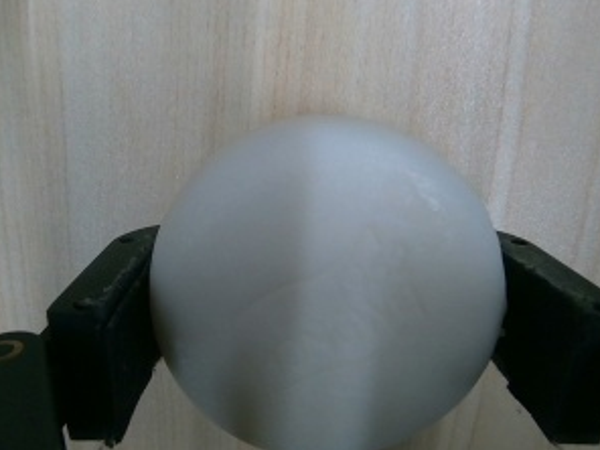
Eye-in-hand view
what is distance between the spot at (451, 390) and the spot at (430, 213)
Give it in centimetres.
I'd say 3.1 centimetres.
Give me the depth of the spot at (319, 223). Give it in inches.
The camera is 2.7 inches from the spot at (319, 223).
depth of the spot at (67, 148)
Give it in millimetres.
106 millimetres, roughly.
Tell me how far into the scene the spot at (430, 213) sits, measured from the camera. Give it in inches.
About 2.7 inches.
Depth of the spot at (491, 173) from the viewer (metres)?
Its depth is about 0.110 metres.
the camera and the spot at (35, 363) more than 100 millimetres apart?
no
